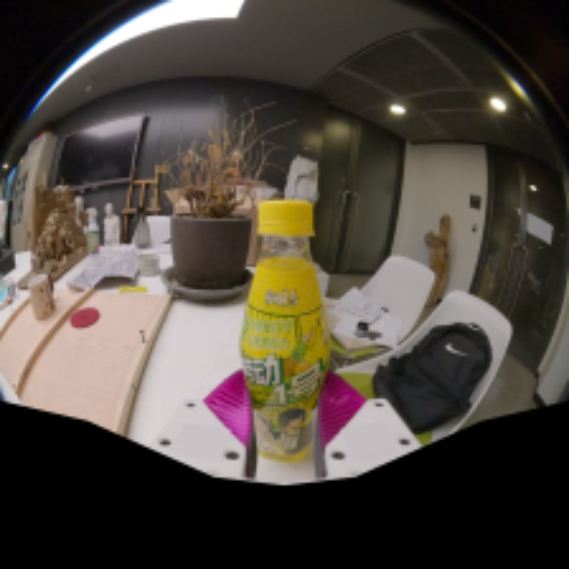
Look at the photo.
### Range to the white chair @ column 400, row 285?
112.1 cm

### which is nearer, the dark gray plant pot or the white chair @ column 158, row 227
the dark gray plant pot

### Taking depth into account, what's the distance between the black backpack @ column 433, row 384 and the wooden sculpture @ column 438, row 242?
278.4 cm

